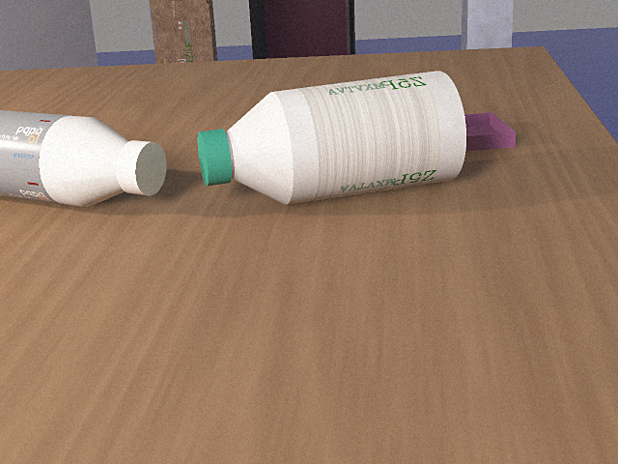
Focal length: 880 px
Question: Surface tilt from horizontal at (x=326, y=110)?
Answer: ~41°

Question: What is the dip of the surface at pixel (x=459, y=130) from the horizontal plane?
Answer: ~79°

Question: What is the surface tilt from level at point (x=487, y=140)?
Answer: ~90°

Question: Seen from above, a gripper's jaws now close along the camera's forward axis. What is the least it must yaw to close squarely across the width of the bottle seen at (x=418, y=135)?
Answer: ~16°

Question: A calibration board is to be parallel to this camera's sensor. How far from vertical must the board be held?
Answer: ~22°

